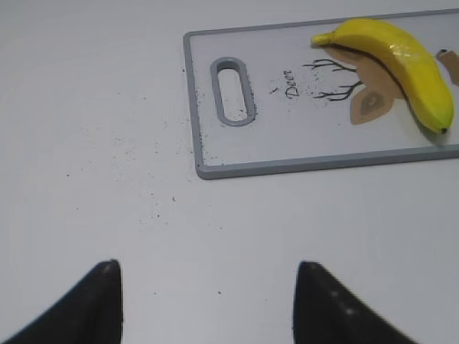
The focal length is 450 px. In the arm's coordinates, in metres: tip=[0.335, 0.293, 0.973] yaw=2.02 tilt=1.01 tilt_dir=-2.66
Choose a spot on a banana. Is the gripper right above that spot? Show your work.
Banana: pixel (402, 61)
Going straight down, the gripper lands: below the image
Offset right in the image ≈ 0.189 m
Offset up in the image ≈ 0.322 m
Image right, in the arm's axes = (cos(yaw), sin(yaw)) = (cos(2.02), sin(2.02)) = (-0.434, 0.901)
Image up, in the arm's axes = (-sin(yaw), cos(yaw)) = (-0.901, -0.434)
Move = offset right × image right + offset up × image up = 0.189 × (-0.434, 0.901) + 0.322 × (-0.901, -0.434) = (-0.372, 0.031) m
New position = tip + move = (0.335, 0.293) + (-0.372, 0.031) = (-0.037, 0.324) m
Distance to move = √((-0.372)² + 0.031²) = 0.373 m
Lined up (within 0.02 m)? 0.373 ≥ 0.02, so no
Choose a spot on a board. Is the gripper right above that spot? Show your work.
Board: pixel (289, 149)
Going straight down, the gripper lands: below the image
Offset right in the image ≈ 0.070 m
Offset up in the image ≈ 0.234 m
Image right, in the arm's axes = (cos(yaw), sin(yaw)) = (cos(2.02), sin(2.02)) = (-0.434, 0.901)
Image up, in the arm's axes = (-sin(yaw), cos(yaw)) = (-0.901, -0.434)
Move = offset right × image right + offset up × image up = 0.070 × (-0.434, 0.901) + 0.234 × (-0.901, -0.434) = (-0.241, -0.038) m
New position = tip + move = (0.335, 0.293) + (-0.241, -0.038) = (0.094, 0.255) m
Distance to move = √((-0.241)² + (-0.038)²) = 0.244 m
Lined up (within 0.02 m)? 0.244 ≥ 0.02, so no
